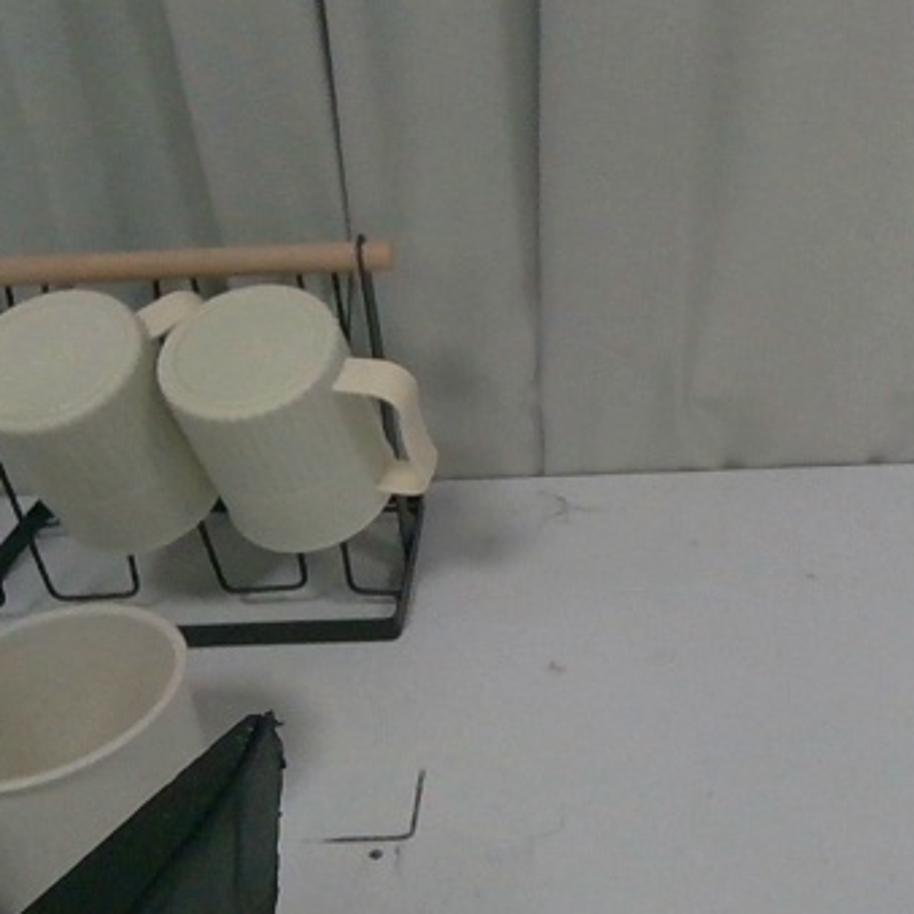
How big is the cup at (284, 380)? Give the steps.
Real span ≈ 11.8 cm
Edge pixels: (236, 292), (365, 526)
Apparent span = √((365 − 236)² + (526 − 292)²) = 267 px
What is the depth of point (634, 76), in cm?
50.3
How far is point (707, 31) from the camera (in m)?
0.495
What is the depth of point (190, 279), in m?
0.512
